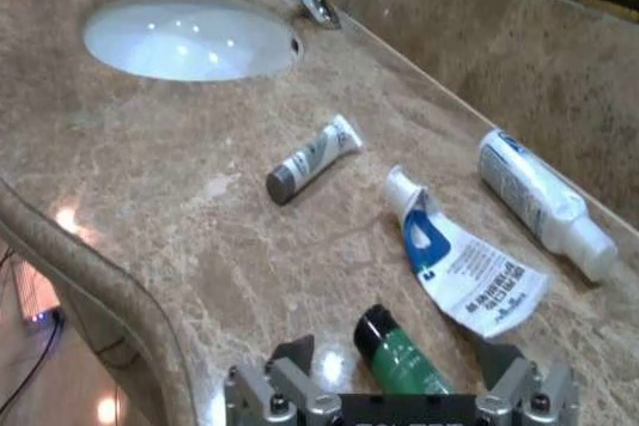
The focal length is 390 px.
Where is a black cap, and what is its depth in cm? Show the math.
Position in the image: (373, 329)
Edges: (359, 321), (383, 340)
Span in the image = sqrt((383 - 359)^2 + (340 - 321)^2) = 31 px
True span ≈ 1.7 cm
Distance = focal length * true span / span in the image = 390 * 1.7 / 31 = 21.4 cm
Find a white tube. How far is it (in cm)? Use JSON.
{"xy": [542, 201], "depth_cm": 31.0}
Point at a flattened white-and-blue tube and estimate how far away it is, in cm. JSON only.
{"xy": [462, 262], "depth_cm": 27.7}
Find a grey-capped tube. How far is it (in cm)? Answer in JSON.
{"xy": [310, 157], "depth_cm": 33.6}
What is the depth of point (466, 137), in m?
0.450
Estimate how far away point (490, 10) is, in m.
0.465
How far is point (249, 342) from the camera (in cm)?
22.7
